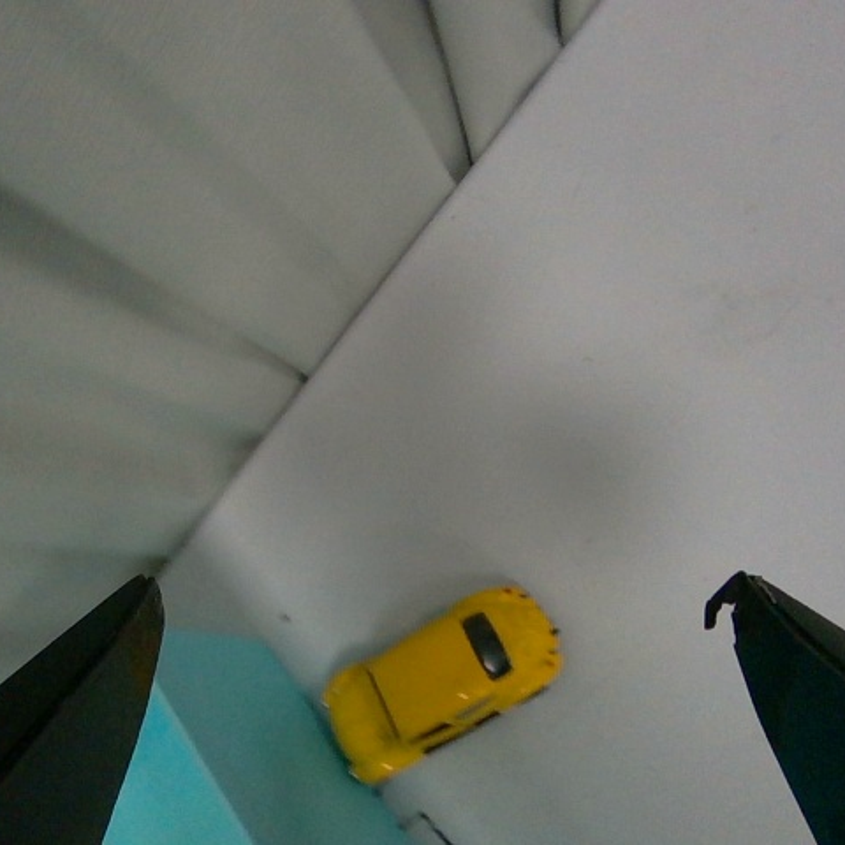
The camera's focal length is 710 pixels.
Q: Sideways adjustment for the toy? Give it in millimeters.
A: right by 20 mm
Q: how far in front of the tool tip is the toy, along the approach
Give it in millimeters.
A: roughly 107 mm
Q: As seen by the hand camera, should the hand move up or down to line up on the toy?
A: down
